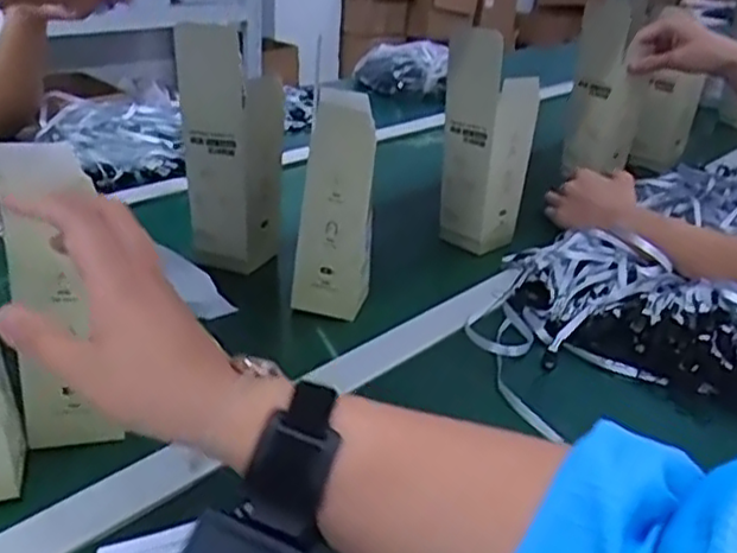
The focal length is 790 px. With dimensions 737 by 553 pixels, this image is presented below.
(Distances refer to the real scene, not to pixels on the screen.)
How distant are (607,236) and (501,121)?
0.537 feet

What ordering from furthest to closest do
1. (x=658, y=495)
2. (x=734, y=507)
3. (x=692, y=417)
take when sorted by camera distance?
(x=692, y=417)
(x=658, y=495)
(x=734, y=507)

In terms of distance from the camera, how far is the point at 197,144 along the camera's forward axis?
0.76m

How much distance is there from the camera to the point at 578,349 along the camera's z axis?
0.67 metres

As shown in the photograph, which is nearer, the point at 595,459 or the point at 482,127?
the point at 595,459

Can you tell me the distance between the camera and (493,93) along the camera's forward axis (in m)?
0.79

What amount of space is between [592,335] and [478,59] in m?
0.30

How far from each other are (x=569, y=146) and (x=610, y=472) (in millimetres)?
846

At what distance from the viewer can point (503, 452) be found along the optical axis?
368mm

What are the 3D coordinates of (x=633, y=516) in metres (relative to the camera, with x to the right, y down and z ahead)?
(0.105, 0.096, 0.310)

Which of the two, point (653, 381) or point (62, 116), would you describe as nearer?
point (653, 381)

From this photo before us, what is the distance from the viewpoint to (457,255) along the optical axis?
883 millimetres

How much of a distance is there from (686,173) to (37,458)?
829mm

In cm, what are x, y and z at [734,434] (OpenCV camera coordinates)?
(27.8, 12.1, 58.7)

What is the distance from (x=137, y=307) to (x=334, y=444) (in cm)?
11.0

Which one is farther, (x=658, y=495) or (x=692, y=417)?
(x=692, y=417)

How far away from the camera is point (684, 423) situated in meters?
0.60

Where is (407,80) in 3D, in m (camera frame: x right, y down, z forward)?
(0.075, -0.376, 1.508)

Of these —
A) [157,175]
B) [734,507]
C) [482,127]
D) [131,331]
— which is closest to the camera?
[734,507]

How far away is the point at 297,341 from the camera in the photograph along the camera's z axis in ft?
2.79

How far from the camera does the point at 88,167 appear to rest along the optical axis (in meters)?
1.01

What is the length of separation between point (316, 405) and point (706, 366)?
400 millimetres

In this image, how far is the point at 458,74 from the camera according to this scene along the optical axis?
2.687ft
